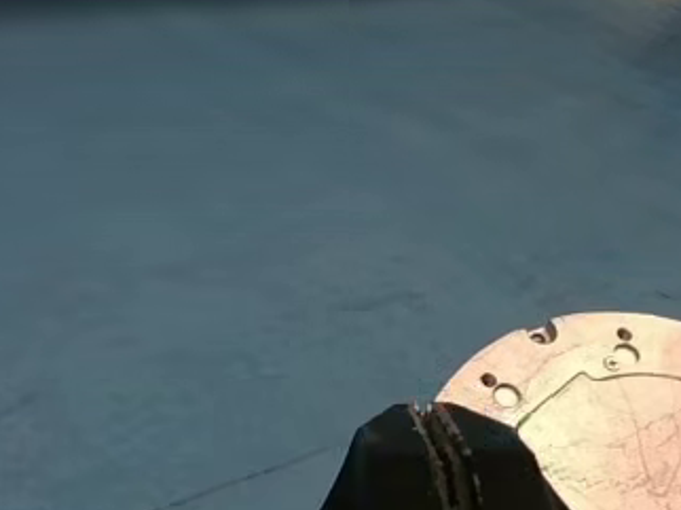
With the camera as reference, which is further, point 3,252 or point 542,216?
point 542,216

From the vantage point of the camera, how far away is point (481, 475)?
75 millimetres

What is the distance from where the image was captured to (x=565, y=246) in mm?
346

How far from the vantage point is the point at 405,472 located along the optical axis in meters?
0.076

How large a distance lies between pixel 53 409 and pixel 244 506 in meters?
0.057

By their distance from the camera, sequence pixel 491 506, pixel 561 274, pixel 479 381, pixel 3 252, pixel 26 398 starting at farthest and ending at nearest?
pixel 561 274, pixel 3 252, pixel 26 398, pixel 479 381, pixel 491 506

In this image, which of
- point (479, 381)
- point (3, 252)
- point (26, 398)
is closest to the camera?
point (479, 381)

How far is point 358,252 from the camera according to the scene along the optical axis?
30.7 cm

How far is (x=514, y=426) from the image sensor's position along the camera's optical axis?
13.4 cm

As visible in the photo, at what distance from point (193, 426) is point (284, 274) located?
0.276 ft

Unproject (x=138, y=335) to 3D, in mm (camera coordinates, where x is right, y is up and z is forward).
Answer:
(-59, -24, 241)

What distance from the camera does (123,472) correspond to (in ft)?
0.632

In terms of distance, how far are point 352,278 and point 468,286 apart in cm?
4.4

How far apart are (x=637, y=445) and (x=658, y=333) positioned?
2.3 centimetres

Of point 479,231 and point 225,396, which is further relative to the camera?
point 479,231

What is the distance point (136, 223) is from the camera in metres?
0.297

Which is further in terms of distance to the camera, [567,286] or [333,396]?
[567,286]

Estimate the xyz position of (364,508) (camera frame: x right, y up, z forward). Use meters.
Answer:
(0.002, -0.022, 0.071)

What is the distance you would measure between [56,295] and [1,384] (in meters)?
0.043

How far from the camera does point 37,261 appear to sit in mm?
264

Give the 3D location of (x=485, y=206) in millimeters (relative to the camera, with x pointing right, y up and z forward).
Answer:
(63, 20, 366)

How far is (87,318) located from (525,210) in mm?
203

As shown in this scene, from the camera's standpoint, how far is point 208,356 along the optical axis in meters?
0.237
